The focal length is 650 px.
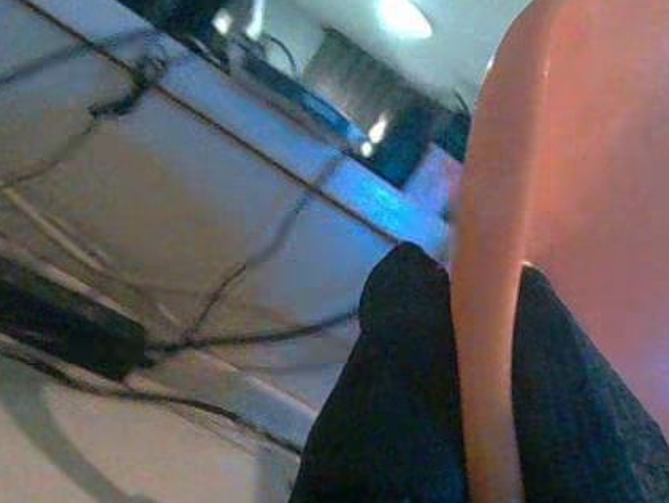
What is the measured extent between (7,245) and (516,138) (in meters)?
0.51

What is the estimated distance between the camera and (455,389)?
2.50 inches

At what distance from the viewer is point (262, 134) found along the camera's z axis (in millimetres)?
542

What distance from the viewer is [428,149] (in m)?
0.65

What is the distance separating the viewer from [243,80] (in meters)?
0.51

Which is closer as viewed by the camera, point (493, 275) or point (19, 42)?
point (493, 275)

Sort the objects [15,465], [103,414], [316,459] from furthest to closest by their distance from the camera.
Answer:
1. [103,414]
2. [15,465]
3. [316,459]

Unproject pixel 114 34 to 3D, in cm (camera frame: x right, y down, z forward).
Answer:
(-17.1, -17.1, 51.8)

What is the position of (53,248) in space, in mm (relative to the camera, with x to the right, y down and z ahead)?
(-219, -3, 526)

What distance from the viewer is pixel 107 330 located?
48.4 centimetres

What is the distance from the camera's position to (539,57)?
0.262ft

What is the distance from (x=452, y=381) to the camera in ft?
0.21

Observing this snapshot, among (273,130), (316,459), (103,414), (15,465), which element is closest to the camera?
(316,459)

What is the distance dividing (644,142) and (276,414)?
45.1 cm

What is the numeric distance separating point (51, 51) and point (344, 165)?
0.25m

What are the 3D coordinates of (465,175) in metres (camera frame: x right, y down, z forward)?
(0.016, -0.009, 0.075)

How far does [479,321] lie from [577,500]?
0.064ft

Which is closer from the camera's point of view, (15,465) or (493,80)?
(493,80)

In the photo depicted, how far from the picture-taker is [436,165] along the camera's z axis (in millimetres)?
642

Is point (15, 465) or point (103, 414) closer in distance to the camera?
point (15, 465)

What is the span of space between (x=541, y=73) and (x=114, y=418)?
1.342ft

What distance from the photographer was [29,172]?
0.52 metres
